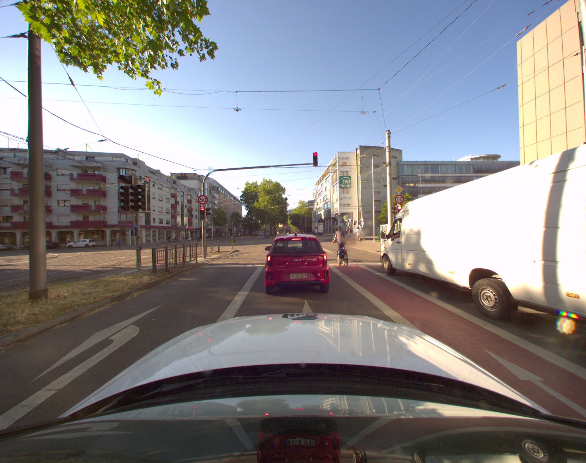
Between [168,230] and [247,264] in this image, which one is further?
[168,230]

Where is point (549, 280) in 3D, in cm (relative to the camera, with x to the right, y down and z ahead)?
(340, 67, 296)

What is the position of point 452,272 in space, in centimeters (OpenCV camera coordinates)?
(334, 90, 471)

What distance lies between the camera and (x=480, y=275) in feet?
14.6

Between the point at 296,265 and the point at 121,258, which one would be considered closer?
the point at 296,265

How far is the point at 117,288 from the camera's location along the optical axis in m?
5.61

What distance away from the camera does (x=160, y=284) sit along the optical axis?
21.8 feet

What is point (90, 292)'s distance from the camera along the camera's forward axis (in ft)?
17.0

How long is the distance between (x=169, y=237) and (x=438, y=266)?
6380 centimetres

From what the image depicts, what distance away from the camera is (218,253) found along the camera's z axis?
54.6 ft

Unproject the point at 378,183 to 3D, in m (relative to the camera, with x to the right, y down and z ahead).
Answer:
(23.19, -13.09, 62.67)

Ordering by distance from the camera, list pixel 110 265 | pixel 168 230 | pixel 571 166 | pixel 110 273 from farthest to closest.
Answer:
pixel 168 230 > pixel 110 265 > pixel 110 273 > pixel 571 166

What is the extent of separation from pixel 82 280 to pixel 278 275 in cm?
729

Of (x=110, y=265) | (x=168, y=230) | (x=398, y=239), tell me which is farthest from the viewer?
(x=168, y=230)

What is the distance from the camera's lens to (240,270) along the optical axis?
8.89 metres

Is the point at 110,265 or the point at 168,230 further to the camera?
the point at 168,230

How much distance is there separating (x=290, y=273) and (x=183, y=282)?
153 inches

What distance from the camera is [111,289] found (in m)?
5.42

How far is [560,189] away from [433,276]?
2.99 m

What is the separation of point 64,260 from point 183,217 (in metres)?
53.5

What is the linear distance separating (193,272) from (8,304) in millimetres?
4563

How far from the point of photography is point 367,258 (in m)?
12.5

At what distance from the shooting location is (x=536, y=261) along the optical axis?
3.13m
